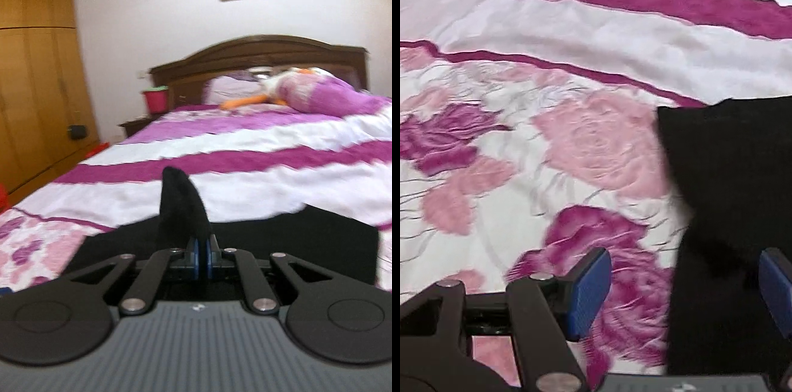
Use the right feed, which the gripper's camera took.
Input: Which one is less deep in the scene, the floral bedspread near (458, 142) or the spot at (427, 268)?
Output: the spot at (427, 268)
Input: Which of the spot at (678, 323) and the spot at (408, 331) is the camera farther from?
Output: the spot at (678, 323)
Input: Please tell me the depth of the spot at (486, 302) as seen from the camera.
Output: 10.1 cm
Input: What's the 3D distance the floral bedspread near (458, 142) to the spot at (499, 27)?
Output: 22.2 cm
Input: how about the spot at (537, 245), is it farther than 10 cm from the camera
Reply YES or NO.
Output: YES
Input: Estimate the distance between the camera and the spot at (499, 27).
Output: 45.3 cm
Input: i need the depth for the spot at (686, 156)
Output: 28.2 cm
Input: how far apart the spot at (686, 156) and the spot at (537, 245)
Output: 12.0 cm
